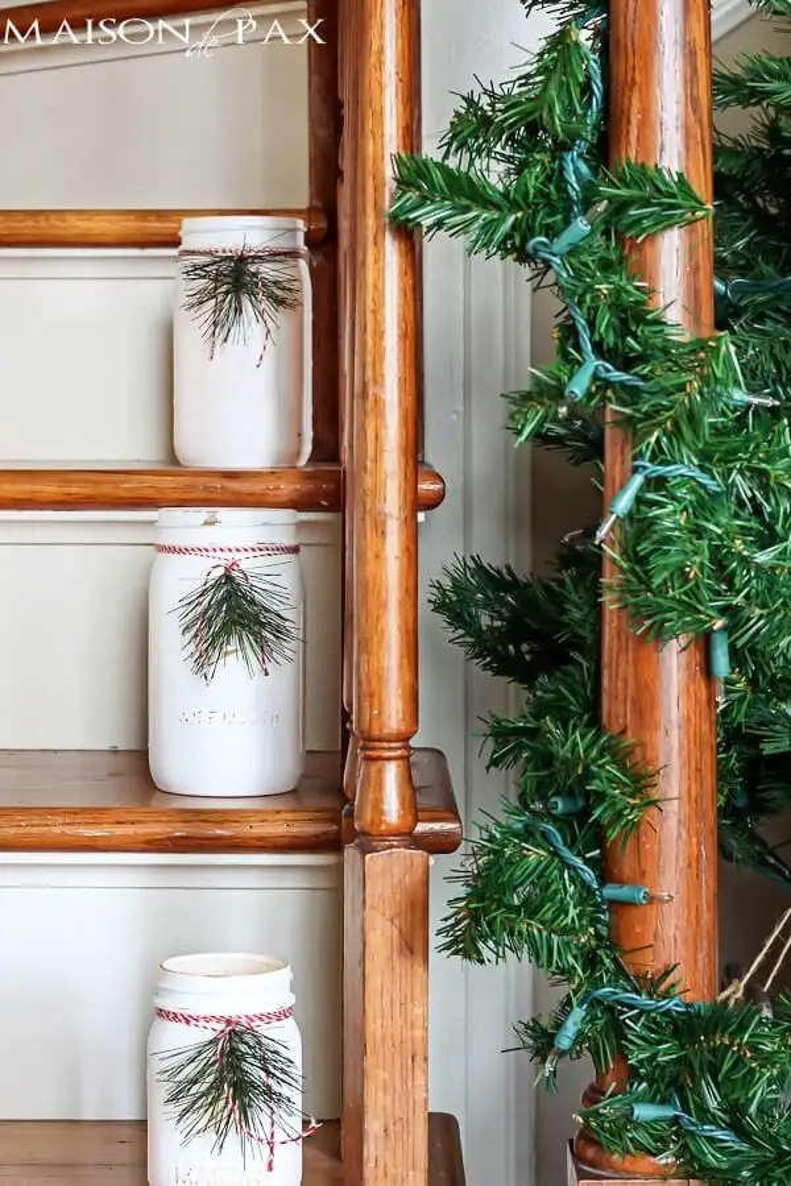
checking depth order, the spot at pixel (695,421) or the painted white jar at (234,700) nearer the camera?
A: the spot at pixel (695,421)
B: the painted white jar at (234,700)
A
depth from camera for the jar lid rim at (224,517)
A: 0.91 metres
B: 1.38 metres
B
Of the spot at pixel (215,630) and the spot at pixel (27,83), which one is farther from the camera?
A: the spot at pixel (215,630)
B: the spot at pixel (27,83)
B
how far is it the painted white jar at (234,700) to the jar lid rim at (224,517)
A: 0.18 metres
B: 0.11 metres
B
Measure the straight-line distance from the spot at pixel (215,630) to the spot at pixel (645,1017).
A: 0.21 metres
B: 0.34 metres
B
